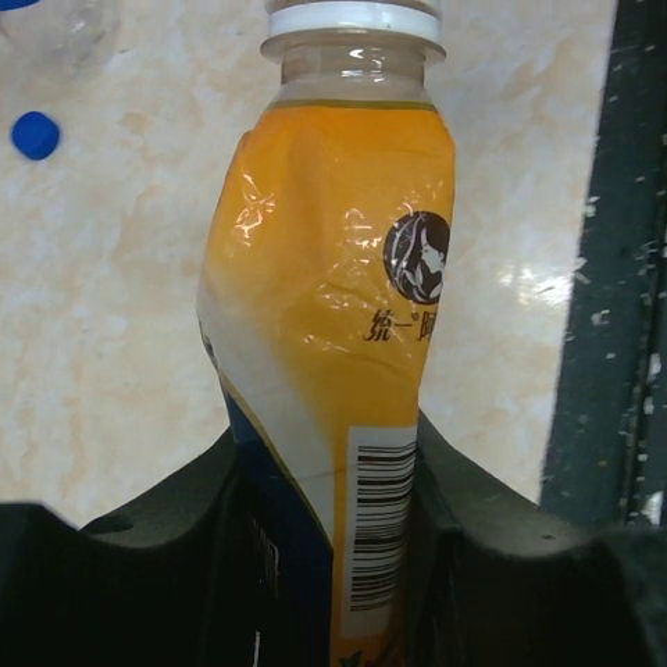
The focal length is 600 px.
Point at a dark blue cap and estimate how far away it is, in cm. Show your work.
Position in the image: (34, 131)
Opposite edges: (19, 119), (52, 151)
Apparent size = √((52 - 19)² + (151 - 119)²) = 46 px
Physical size ≈ 2.9 cm
Depth = focal length · physical size / apparent size = 600 · 2.9 / 46 = 37.8 cm
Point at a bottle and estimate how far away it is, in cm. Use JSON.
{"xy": [328, 235], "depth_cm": 8.1}
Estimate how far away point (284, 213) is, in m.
0.084
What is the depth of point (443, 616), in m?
0.084
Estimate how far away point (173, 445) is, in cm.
32.6
